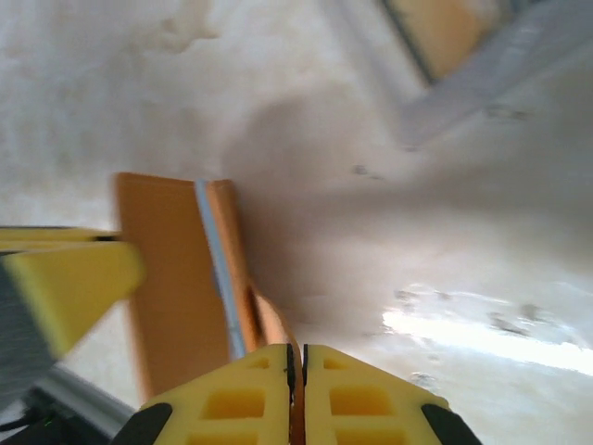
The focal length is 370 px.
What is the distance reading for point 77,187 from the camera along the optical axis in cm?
29.3

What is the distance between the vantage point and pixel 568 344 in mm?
124

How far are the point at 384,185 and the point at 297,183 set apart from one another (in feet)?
0.139

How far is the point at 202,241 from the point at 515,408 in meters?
0.142

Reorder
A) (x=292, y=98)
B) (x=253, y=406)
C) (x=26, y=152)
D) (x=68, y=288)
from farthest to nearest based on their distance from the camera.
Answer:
(x=26, y=152)
(x=292, y=98)
(x=68, y=288)
(x=253, y=406)

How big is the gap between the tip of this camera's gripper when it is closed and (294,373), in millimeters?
13

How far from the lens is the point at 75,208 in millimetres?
301

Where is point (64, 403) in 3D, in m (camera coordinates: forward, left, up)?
(0.391, 0.252, -0.192)

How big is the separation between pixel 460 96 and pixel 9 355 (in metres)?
0.166

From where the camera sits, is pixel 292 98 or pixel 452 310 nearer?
pixel 452 310

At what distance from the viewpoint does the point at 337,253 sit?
0.551ft

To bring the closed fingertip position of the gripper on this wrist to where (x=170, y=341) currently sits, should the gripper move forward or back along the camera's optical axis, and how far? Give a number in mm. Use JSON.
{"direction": "forward", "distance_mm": 54}

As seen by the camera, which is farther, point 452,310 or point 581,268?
point 452,310

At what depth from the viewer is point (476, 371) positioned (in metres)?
0.142

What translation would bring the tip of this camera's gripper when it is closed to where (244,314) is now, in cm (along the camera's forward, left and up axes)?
(4.9, 2.1, 0.1)

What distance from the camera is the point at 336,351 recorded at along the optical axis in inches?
3.31

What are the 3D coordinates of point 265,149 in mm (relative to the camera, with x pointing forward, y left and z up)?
(180, 15, 38)

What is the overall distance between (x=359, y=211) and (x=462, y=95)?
59 millimetres

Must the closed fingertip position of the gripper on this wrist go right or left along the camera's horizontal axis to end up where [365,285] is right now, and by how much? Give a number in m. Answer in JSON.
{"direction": "right", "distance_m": 0.030}

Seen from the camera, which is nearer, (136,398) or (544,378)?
(544,378)

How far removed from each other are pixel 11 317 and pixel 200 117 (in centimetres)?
13.3

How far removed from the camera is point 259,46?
171 millimetres

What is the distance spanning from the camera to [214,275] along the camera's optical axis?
165 millimetres

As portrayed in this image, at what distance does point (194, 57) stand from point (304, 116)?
0.078 metres

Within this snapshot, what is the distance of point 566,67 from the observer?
11.0 centimetres

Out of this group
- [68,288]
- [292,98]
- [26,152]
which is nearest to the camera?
[68,288]

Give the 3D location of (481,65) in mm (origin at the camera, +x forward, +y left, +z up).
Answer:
(122, -63, 55)
